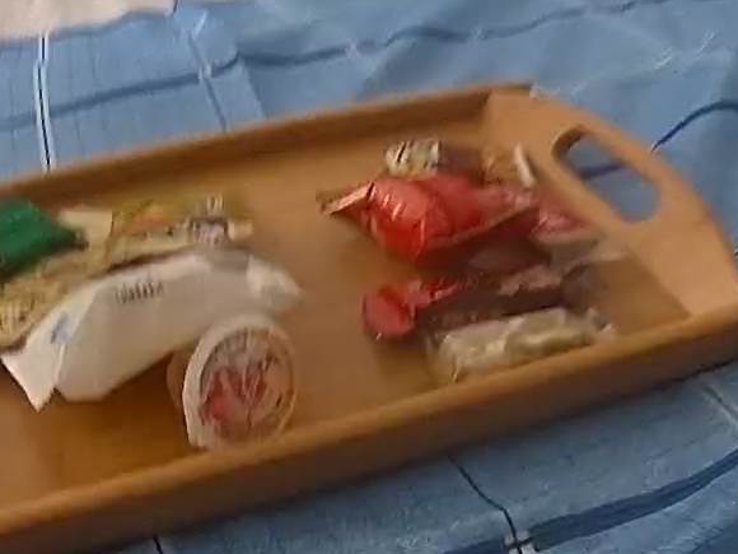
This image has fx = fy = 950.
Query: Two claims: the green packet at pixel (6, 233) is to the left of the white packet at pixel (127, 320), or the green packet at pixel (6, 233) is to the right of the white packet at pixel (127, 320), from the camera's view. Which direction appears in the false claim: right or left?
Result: right
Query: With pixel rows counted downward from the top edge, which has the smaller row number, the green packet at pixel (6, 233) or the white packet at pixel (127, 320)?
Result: the green packet
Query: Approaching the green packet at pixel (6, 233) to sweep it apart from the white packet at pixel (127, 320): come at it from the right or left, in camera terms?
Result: right
